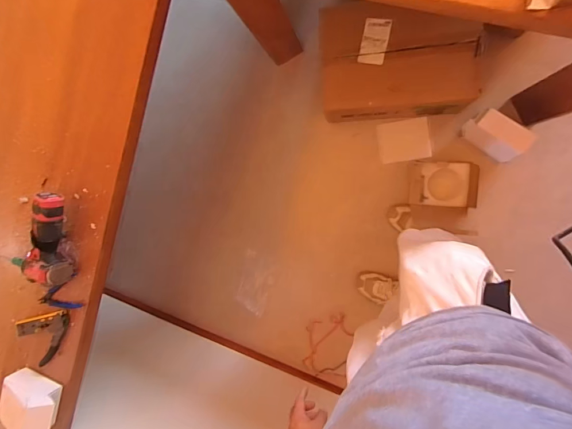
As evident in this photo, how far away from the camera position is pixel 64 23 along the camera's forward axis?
782 mm

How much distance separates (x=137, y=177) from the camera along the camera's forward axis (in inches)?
53.88

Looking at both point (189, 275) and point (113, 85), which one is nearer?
point (113, 85)

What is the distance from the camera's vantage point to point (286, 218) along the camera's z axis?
1525 mm

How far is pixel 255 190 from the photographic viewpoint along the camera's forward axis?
4.979 feet

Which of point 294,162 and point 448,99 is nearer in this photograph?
point 448,99

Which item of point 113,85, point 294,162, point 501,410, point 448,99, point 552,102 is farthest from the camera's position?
point 294,162

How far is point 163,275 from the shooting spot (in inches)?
59.08

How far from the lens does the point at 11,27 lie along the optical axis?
79.7 cm

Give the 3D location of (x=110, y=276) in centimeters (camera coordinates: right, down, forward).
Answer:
(-69.1, 24.4, 141.9)

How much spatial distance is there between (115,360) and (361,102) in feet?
4.913

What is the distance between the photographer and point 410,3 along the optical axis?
657 mm

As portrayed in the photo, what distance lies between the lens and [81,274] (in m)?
0.816

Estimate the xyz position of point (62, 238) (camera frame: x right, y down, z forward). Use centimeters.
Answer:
(-50.0, 5.3, 80.1)

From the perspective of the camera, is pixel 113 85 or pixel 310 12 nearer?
pixel 113 85

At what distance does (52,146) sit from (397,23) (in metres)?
0.982

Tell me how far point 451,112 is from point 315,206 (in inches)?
23.36

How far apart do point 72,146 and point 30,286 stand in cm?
36.1

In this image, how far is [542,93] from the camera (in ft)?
3.958

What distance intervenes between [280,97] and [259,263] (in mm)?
671

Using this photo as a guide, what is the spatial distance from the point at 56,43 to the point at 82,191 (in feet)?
1.100

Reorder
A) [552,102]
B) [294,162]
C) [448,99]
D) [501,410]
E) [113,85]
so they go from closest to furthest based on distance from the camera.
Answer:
[501,410] → [113,85] → [448,99] → [552,102] → [294,162]

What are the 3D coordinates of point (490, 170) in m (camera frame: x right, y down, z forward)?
(0.666, -0.143, 1.238)
